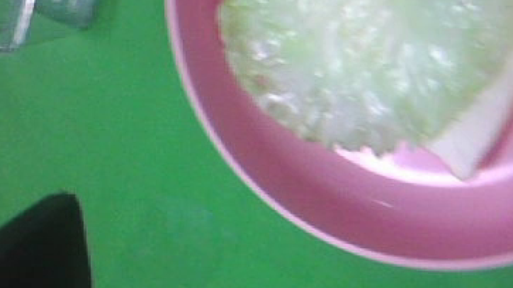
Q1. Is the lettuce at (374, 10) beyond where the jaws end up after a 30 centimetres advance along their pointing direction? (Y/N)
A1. N.

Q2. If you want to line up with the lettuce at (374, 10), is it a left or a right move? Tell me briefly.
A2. Right, judging by the image.

